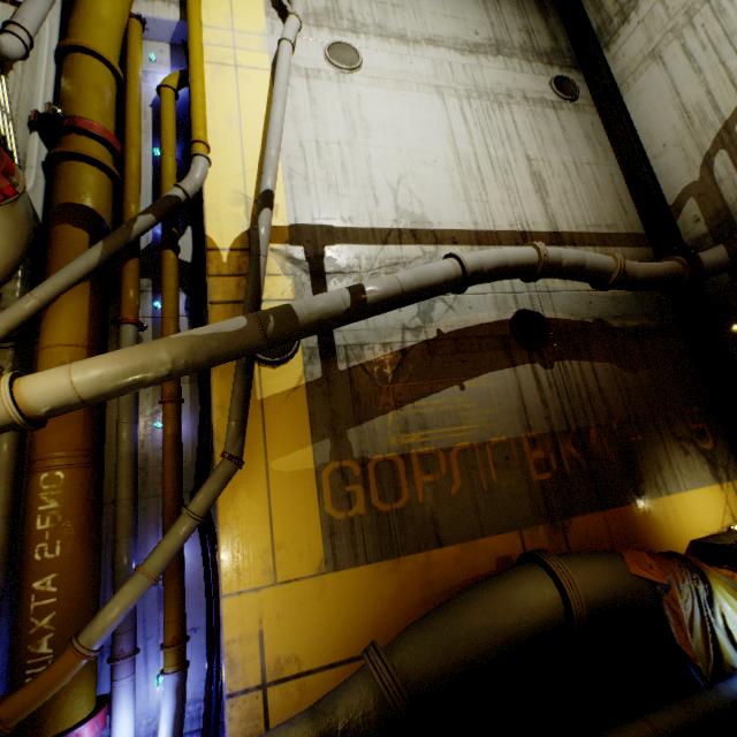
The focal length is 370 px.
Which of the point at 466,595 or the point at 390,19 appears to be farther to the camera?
the point at 390,19

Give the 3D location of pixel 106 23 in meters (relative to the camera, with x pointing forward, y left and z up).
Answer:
(6.39, 4.54, 5.98)

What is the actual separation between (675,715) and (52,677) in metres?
6.29

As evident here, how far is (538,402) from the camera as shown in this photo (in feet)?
21.3

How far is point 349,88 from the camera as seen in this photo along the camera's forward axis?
7617 mm

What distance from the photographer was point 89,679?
13.5ft

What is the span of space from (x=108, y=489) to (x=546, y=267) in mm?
7192

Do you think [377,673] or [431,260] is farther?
[431,260]

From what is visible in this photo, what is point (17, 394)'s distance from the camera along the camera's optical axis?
12.1ft

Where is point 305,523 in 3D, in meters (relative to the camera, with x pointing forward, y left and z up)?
(5.07, 0.86, -2.13)

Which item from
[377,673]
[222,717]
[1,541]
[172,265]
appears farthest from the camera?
[172,265]

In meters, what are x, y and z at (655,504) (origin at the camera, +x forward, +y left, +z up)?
(6.45, -5.03, -2.39)

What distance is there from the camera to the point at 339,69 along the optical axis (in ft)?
25.1

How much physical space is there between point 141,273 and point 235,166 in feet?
8.07

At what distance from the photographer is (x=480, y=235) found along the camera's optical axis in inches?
287

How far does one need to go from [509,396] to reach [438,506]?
227 centimetres

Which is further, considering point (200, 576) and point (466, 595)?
point (200, 576)

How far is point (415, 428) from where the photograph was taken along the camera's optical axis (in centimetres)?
582

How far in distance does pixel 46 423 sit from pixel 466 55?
11.1 meters

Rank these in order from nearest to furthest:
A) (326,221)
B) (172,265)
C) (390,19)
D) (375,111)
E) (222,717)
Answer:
(222,717) < (172,265) < (326,221) < (375,111) < (390,19)

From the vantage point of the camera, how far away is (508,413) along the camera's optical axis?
6285 mm

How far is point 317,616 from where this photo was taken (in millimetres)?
4781

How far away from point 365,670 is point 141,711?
2930mm
